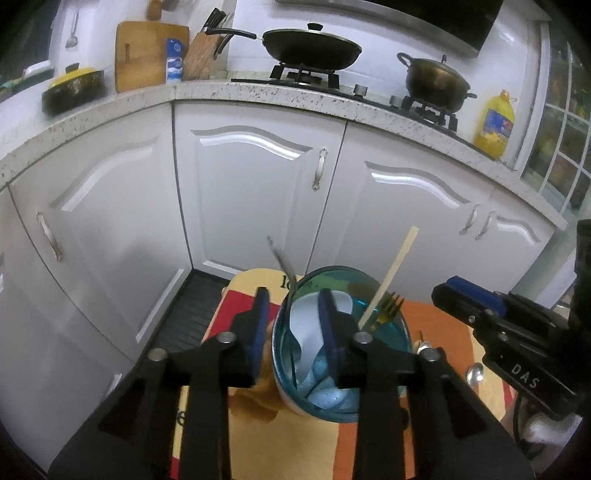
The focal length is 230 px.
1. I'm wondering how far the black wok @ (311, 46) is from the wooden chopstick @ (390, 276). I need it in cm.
64.4 centimetres
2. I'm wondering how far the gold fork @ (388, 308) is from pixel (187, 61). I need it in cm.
101.8 centimetres
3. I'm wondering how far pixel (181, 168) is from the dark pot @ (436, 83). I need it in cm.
82.9 centimetres
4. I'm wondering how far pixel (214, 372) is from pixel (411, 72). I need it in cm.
85.9 centimetres
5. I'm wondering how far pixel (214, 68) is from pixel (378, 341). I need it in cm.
104.5 centimetres
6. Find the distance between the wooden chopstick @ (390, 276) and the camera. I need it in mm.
181 millimetres
